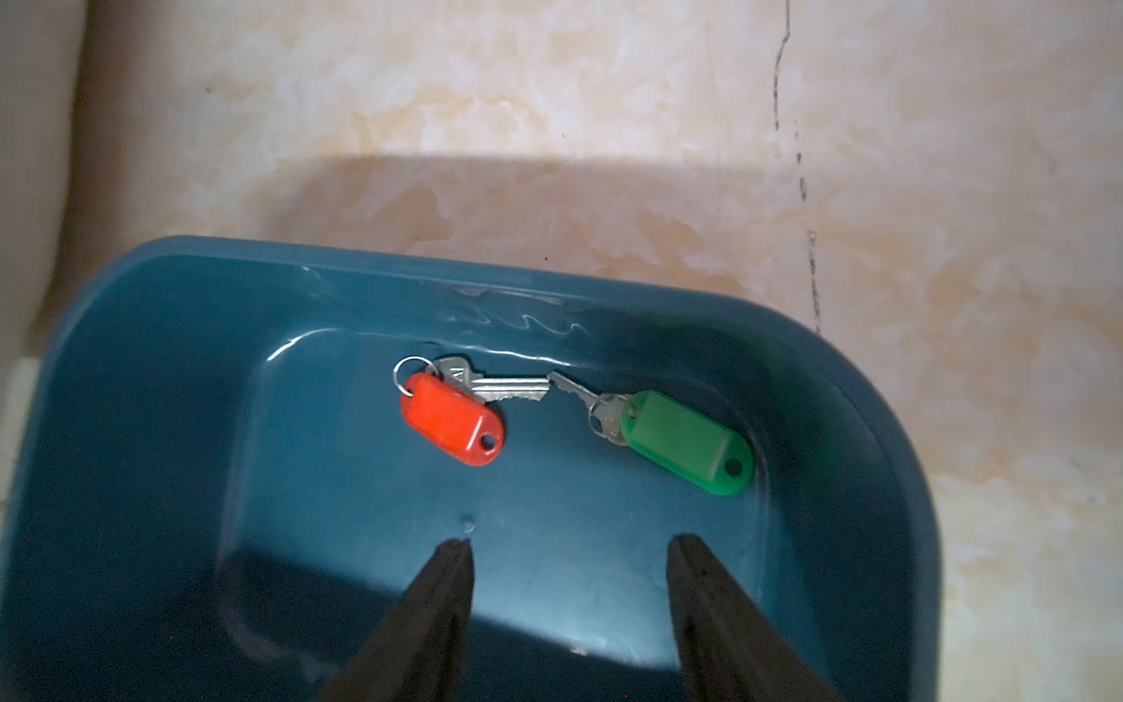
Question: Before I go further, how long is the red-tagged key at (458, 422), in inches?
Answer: About 1.7 in, I think.

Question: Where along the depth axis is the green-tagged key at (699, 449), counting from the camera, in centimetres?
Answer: The green-tagged key at (699, 449) sits about 14.2 cm away.

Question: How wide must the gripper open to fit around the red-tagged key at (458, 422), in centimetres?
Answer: My estimate is 2.3 cm.

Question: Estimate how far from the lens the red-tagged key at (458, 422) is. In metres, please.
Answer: About 0.158 m from the camera.

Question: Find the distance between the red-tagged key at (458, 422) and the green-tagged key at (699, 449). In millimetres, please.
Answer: approx 93 mm

